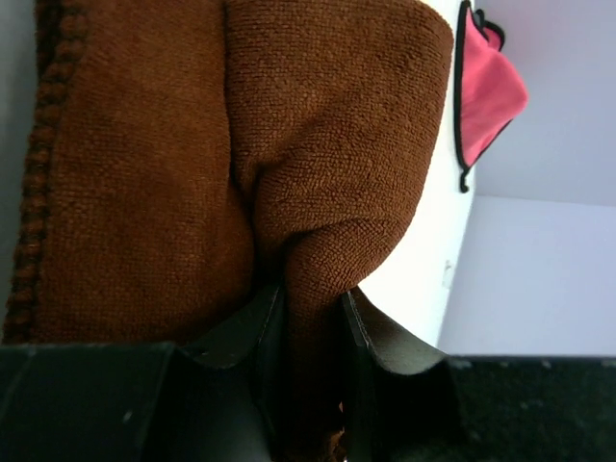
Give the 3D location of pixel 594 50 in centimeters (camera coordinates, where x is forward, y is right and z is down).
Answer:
(53.2, 39.6, -26.5)

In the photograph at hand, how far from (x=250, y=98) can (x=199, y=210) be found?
0.04m

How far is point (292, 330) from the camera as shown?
123mm

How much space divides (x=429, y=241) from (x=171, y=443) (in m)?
0.46

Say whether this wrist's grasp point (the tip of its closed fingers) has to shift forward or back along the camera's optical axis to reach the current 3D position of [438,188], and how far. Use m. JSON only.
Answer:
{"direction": "forward", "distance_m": 0.325}

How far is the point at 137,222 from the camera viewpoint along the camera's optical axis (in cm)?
9.4

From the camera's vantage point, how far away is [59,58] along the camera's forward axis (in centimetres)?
7.7

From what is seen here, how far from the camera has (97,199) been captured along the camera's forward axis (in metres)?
0.09

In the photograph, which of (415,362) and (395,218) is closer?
(415,362)

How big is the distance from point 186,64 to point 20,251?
6.3 centimetres

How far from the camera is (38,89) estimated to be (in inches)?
3.05

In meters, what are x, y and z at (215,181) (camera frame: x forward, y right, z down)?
(0.113, -0.030, -0.017)

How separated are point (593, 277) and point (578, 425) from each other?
802 mm

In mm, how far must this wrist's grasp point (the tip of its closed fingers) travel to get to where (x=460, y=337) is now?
619

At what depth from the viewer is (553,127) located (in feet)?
2.13

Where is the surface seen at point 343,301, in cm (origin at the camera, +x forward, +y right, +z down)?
(11.5, 0.8, 2.0)

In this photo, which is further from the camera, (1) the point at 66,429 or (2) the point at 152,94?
(2) the point at 152,94

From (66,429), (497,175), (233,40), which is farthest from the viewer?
(497,175)

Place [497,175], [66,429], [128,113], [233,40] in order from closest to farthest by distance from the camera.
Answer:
[66,429] < [128,113] < [233,40] < [497,175]

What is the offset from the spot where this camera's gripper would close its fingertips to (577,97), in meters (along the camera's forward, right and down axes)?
(0.444, 0.416, -0.239)

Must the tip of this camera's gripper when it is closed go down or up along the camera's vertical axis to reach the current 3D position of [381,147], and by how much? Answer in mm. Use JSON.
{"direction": "up", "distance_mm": 47}

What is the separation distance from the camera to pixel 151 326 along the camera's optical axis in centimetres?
9.9

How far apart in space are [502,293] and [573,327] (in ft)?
0.40

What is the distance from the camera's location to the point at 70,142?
0.266ft

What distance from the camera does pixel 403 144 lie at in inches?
4.99

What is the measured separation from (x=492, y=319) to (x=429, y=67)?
2.170ft
